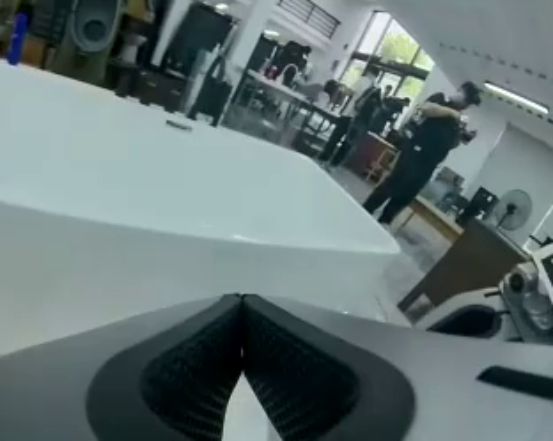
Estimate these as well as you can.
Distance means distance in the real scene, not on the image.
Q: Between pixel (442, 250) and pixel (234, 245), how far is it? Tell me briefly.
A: Roughly 4.03 meters in a straight line.
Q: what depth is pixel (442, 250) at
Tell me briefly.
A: Close to 3.73 meters.
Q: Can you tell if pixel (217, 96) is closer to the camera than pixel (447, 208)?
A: yes
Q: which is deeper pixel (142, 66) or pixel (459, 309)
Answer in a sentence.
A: That would be pixel (142, 66).
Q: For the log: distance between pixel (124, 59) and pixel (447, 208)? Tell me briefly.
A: approx 6.71 meters
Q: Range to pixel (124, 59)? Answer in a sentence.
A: The depth is 2.48 meters.
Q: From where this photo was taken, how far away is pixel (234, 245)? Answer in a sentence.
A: The camera is 0.58 meters from pixel (234, 245).
